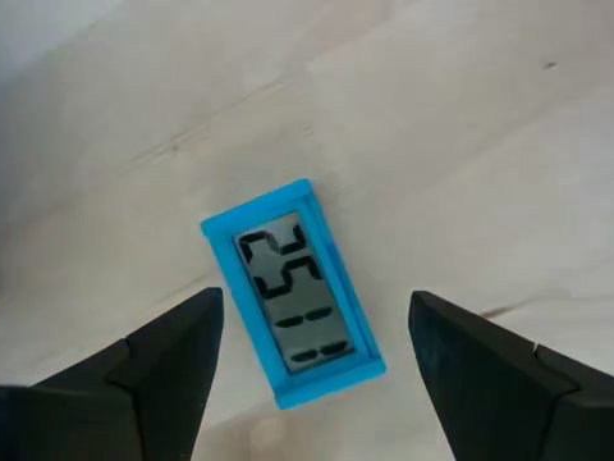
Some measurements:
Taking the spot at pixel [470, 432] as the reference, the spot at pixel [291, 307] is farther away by 4.7 cm.
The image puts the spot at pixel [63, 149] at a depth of 13.7 cm.
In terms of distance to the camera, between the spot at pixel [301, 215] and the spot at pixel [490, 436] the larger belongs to the spot at pixel [301, 215].
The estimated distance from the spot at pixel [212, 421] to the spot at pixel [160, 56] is 12.7 cm.
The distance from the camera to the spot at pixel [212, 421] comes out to 14.3 cm.
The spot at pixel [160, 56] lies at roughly 13.5 cm from the camera.
